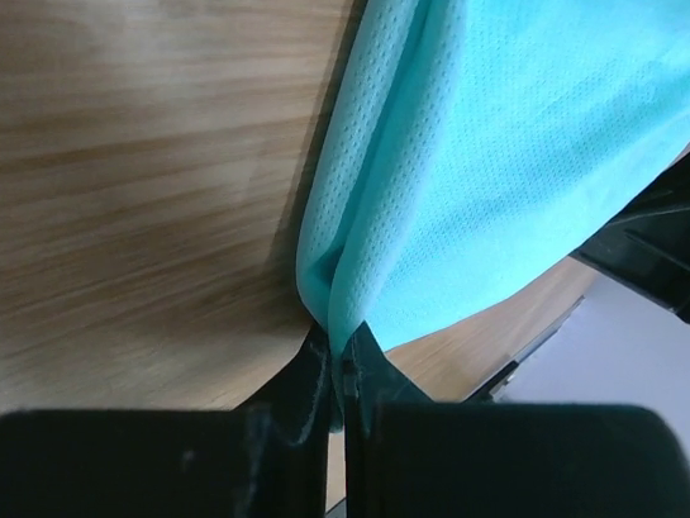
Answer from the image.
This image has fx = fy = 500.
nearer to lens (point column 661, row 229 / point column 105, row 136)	point column 105, row 136
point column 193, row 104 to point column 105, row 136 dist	1.3 centimetres
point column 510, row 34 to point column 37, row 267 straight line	10.1 centimetres
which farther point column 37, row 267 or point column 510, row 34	point column 510, row 34
